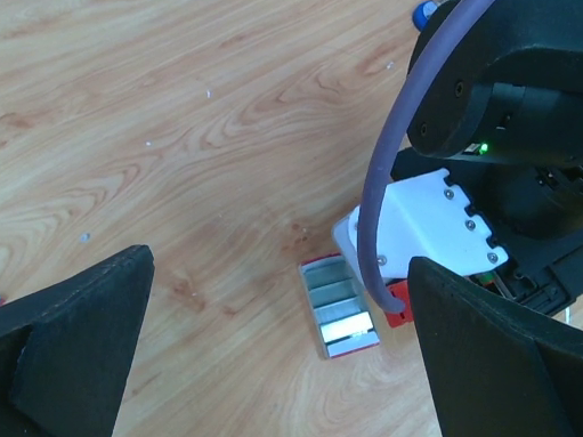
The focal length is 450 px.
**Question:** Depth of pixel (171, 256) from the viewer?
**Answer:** 310 mm.

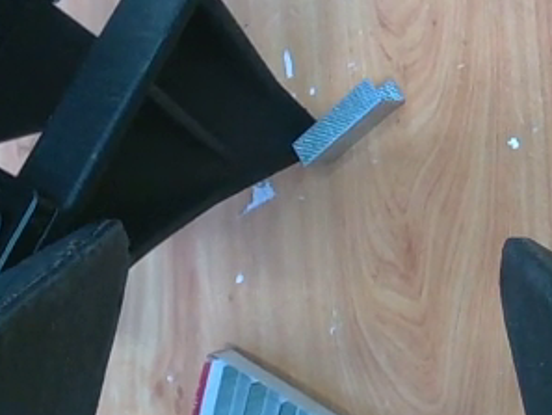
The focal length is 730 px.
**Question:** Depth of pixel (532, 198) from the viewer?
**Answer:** 171 mm.

